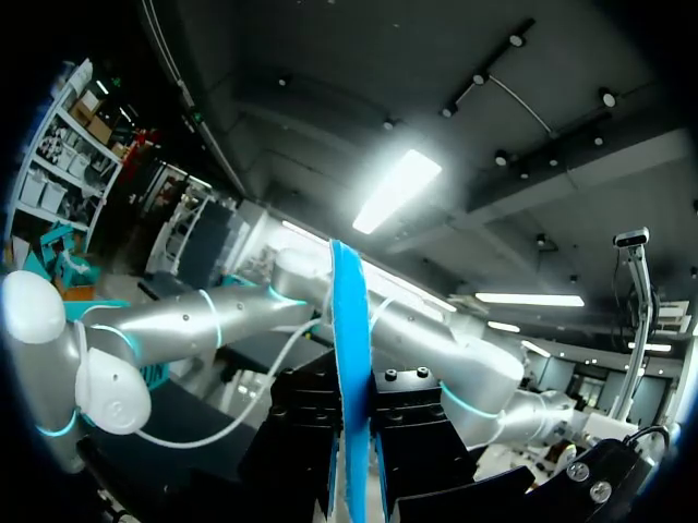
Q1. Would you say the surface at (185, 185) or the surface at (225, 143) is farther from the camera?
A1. That would be the surface at (185, 185).

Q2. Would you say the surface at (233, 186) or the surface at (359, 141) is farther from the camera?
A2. That would be the surface at (233, 186).

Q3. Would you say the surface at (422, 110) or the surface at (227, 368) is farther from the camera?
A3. That would be the surface at (422, 110).

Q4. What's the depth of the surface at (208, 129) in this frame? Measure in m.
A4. I'd say 2.66 meters.

